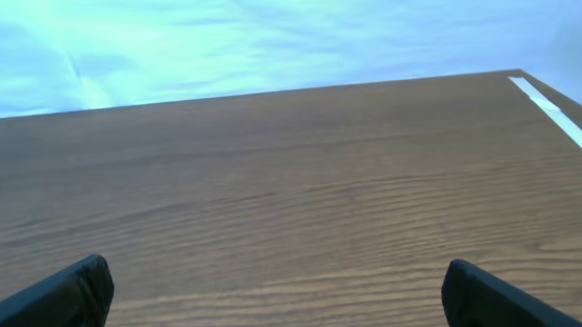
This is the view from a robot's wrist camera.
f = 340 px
Q1. Q: distance between the white strip at (x=562, y=121) and point (x=366, y=325) in cm? Format: JSON
A1. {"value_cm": 46.7}

Q2. What is the direct line distance between point (x=182, y=319) and point (x=13, y=179) in cm? Format: JSON
A2. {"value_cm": 32.8}

Q3. Could you work out the distance between point (x=252, y=177) and point (x=204, y=237) in cm? Format: JSON
A3. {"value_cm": 10.4}

